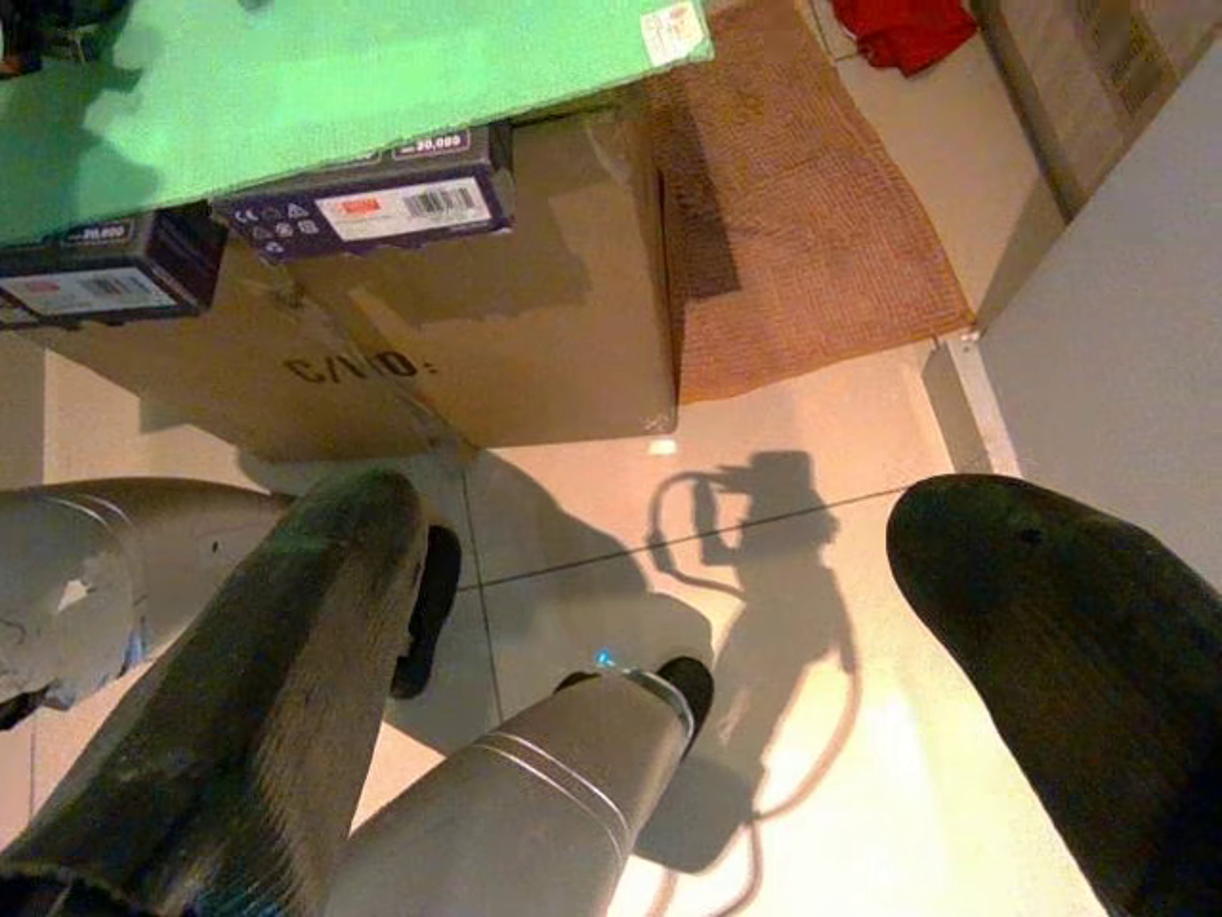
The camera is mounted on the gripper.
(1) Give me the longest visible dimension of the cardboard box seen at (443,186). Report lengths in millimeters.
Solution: 135 mm or so.
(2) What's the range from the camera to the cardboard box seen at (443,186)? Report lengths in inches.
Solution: Roughly 13.5 in from the viewpoint.
